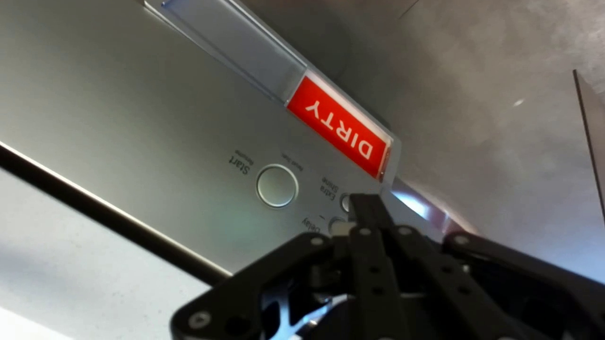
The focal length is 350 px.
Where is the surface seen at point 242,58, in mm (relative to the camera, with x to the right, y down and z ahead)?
(-36, -65, 198)

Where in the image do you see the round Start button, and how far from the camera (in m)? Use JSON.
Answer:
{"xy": [277, 185], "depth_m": 0.175}

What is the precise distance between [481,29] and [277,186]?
2.506 ft

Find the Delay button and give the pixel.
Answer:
(337, 226)

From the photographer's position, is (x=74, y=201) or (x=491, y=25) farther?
(x=491, y=25)

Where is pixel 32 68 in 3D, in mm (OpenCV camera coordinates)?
(-110, -42, 141)

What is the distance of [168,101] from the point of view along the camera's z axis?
16.3cm

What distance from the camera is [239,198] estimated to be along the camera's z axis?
16.5cm

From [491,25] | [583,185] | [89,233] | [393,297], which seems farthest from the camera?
[583,185]

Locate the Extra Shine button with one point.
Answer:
[345,202]

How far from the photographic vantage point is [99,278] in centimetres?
12.9

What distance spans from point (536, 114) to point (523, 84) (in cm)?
9.5

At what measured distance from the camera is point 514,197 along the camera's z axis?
3.435 feet

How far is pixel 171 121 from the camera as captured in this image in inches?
6.32

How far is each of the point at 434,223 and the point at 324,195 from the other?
3.68 inches

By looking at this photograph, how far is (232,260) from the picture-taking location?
0.156 metres

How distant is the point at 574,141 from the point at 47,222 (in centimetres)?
107.7

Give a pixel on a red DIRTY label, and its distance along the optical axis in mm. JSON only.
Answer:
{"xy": [338, 125], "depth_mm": 223}

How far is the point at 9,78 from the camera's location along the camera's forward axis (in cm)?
13.6

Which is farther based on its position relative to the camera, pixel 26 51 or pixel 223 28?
pixel 223 28

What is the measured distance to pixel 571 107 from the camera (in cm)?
81.6
